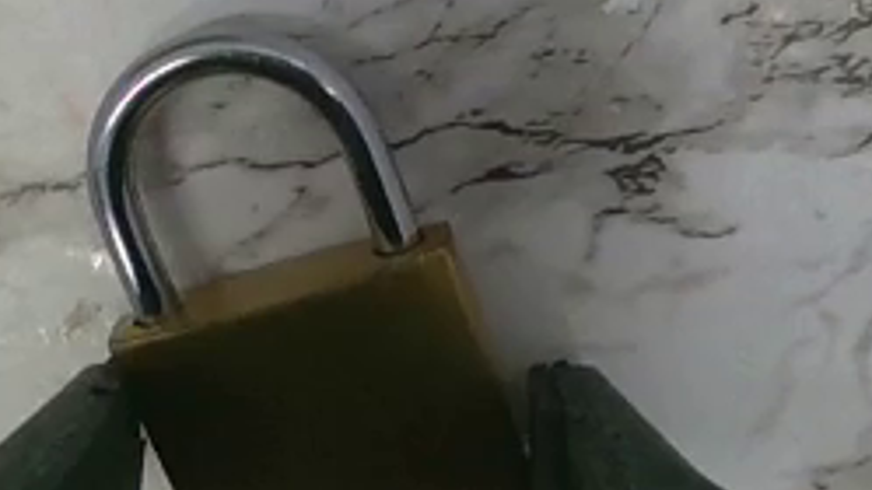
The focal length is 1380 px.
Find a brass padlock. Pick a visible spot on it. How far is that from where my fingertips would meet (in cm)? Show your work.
Where the fingertips would meet: pixel (356, 403), depth ~ 14.9 cm
Brass padlock: pixel (316, 390), depth ~ 14.3 cm
Forward = object depth - fingertip depth = 14.3 - 14.9 = -0.6 cm
Right of the fingertips ~ -0.4 cm
Down from the fingertips ~ -0.2 cm
Distance = sqrt(forward**2 + right**2 + down**2) = sqrt((-0.6)**2 + (-0.4)**2 + (-0.2)**2) = 0.7 cm
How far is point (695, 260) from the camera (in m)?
0.144
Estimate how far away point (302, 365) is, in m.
0.142
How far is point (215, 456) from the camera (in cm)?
14.7
